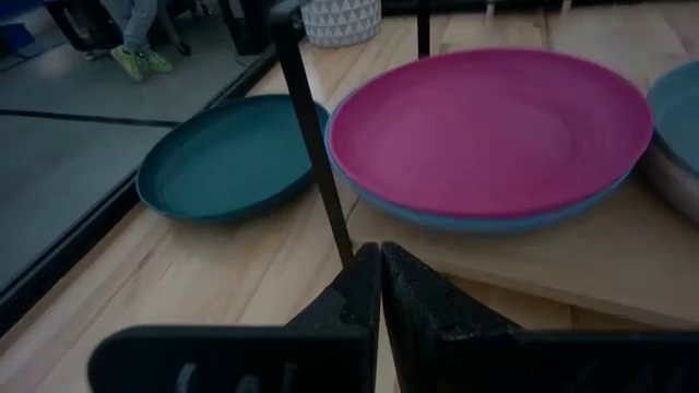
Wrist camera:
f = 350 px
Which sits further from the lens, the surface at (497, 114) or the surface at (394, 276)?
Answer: the surface at (497, 114)
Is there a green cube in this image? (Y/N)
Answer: N
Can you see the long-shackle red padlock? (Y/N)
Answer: N
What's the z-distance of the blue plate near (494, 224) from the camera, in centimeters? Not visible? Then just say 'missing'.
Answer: about 17.6 cm
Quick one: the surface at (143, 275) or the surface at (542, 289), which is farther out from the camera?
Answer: the surface at (143, 275)
